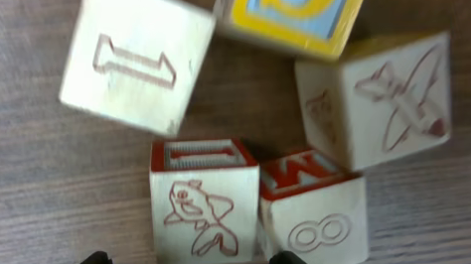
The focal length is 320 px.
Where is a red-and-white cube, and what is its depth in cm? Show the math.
Pixel: (311, 193)
Endpoints: (260, 211), (366, 211)
Size in the image = 366 - 260 = 106 px
Physical size ≈ 3.1 cm
Distance from the camera = focal length · physical size / size in the image = 320 · 3.1 / 106 = 9.4 cm
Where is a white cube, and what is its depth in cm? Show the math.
Pixel: (143, 33)
Endpoints: (74, 35), (196, 74)
Size in the image = √((196 - 74)² + (74 - 35)²) = 128 px
Physical size ≈ 2.8 cm
Distance from the camera = focal length · physical size / size in the image = 320 · 2.8 / 128 = 7.0 cm
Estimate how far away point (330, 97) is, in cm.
8.8
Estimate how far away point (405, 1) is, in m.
0.105
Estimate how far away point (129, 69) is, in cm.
7.4
